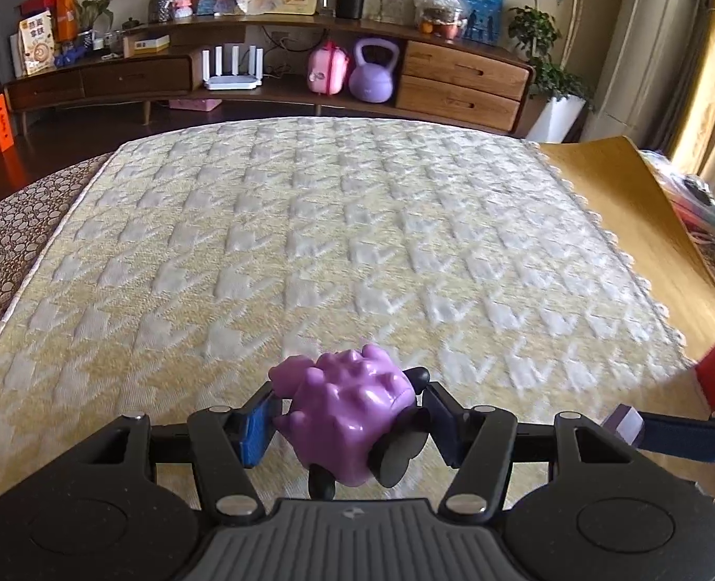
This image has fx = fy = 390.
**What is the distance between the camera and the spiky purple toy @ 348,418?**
4.6 inches.

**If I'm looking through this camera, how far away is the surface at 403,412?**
Maybe 4.9 inches.

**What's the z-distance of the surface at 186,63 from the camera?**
The camera is 50.8 inches from the surface at 186,63.

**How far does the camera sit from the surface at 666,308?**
It's 11.4 inches away.

